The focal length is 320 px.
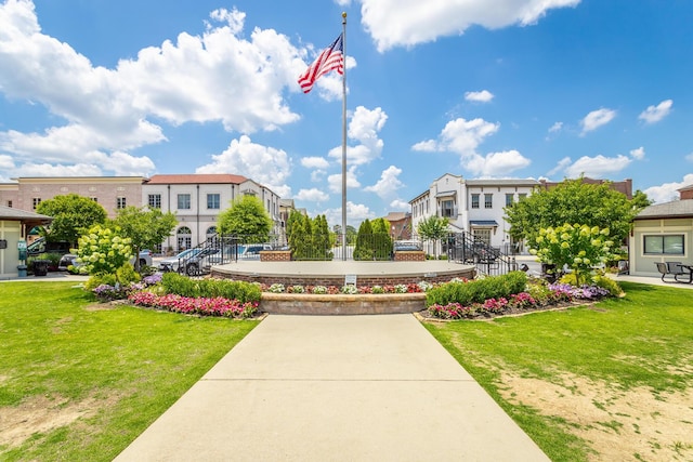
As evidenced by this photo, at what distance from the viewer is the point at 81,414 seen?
147 inches

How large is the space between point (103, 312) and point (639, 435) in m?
11.4

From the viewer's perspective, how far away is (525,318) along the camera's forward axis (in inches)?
328

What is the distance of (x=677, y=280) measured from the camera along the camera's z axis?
15.7 m

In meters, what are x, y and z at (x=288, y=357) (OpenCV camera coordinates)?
(-1.00, 2.19, 5.55)

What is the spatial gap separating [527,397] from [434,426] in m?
1.55

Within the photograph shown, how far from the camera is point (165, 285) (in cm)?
1009

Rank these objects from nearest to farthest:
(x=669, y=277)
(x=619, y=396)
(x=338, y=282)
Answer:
(x=619, y=396) < (x=338, y=282) < (x=669, y=277)

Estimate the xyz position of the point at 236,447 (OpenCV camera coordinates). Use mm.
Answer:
(-1073, 2114, 3129)

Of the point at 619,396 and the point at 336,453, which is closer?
the point at 336,453

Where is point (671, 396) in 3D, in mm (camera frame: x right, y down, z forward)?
(4286, 2182, 4223)

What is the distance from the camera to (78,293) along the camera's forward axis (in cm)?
1181

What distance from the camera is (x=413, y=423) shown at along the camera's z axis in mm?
3545

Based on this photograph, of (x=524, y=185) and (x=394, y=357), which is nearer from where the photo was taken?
(x=394, y=357)

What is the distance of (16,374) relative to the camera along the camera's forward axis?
4883mm

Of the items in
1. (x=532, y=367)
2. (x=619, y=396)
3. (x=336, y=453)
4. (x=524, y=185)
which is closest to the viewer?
(x=336, y=453)

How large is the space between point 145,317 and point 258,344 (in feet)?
13.7

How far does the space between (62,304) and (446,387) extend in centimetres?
1166

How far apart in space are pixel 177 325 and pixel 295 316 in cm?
281

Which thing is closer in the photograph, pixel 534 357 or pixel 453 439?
pixel 453 439

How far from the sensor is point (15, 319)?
8219 millimetres

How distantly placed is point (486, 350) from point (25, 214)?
2563 centimetres

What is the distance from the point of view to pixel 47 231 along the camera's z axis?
28734 millimetres
